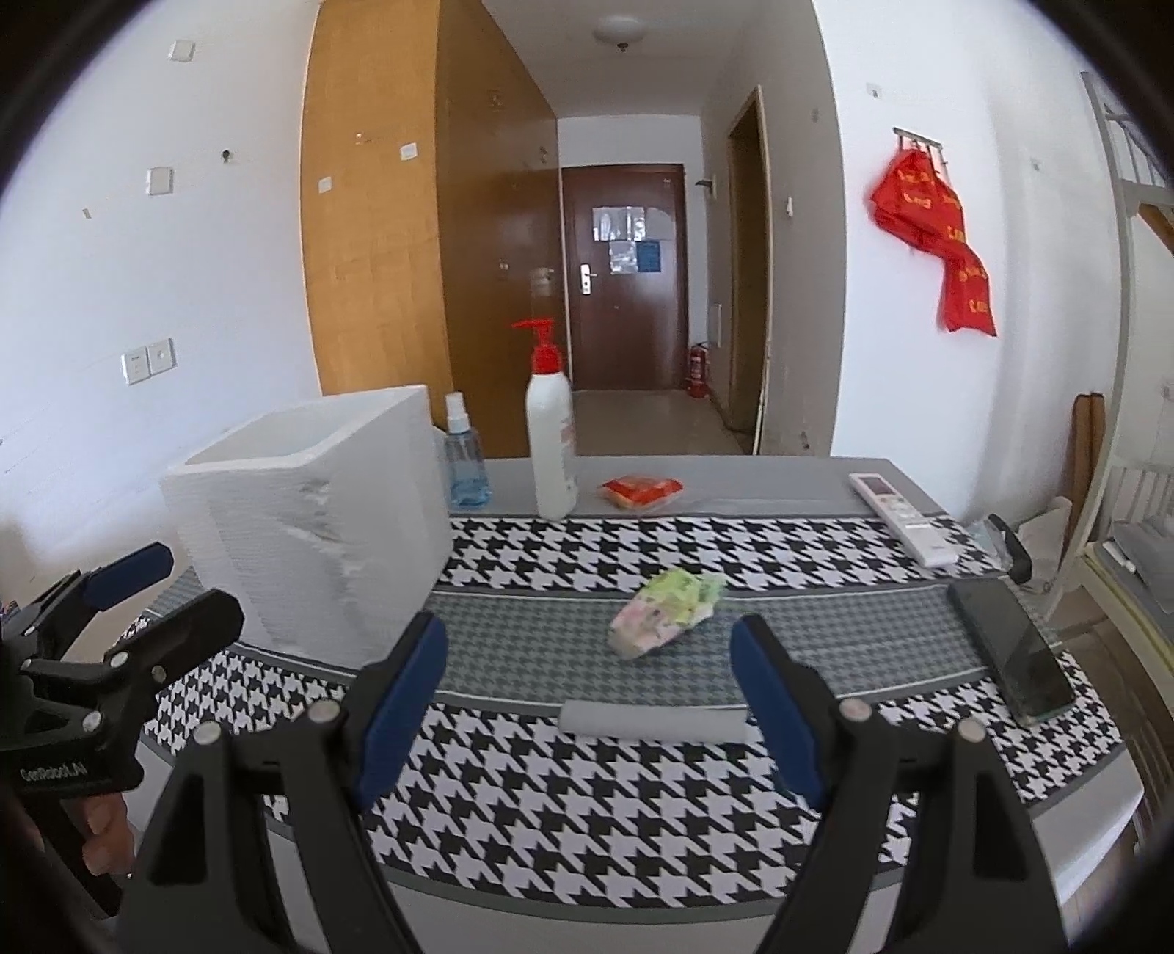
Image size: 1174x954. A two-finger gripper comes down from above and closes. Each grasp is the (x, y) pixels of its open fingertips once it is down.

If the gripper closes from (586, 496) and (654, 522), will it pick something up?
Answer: No

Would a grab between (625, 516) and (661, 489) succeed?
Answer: Yes

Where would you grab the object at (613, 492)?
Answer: [[614, 509], [685, 493]]

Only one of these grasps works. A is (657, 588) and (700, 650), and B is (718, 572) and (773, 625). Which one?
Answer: A

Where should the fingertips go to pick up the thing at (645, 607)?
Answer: [[621, 604], [710, 641]]

